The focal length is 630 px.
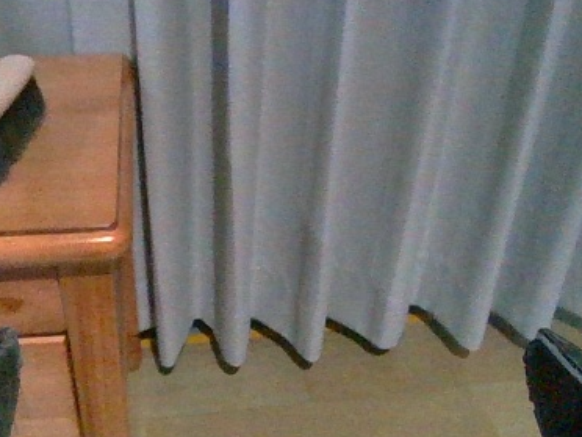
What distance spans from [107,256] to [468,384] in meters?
0.778

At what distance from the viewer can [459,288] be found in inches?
43.28

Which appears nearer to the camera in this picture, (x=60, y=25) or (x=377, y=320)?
(x=60, y=25)

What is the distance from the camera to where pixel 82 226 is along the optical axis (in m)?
0.409

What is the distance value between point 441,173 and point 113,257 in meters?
0.674

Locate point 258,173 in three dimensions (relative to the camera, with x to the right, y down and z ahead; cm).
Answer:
(-4.7, -6.5, 89.5)

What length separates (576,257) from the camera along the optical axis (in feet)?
3.859

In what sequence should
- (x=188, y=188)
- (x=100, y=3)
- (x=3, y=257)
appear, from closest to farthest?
(x=3, y=257), (x=100, y=3), (x=188, y=188)

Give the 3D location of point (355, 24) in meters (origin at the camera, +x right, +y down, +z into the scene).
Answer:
(0.077, -0.232, 0.756)

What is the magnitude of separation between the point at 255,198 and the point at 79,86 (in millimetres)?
349

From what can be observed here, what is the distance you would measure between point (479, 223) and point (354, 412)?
35.5 centimetres

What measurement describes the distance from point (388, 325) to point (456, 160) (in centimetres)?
29.2

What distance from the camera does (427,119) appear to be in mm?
857

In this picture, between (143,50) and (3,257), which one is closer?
(3,257)

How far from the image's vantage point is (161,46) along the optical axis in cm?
74.3

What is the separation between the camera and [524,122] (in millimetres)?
894

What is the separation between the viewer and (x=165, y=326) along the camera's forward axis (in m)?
0.979

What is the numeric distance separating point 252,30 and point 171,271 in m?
0.379

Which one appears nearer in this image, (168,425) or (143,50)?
(143,50)

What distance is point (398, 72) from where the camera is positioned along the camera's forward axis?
0.863 m

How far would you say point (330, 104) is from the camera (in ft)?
2.677

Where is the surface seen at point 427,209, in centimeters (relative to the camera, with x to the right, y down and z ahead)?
(20.2, -1.4, 95.8)

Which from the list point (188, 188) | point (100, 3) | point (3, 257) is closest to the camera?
point (3, 257)
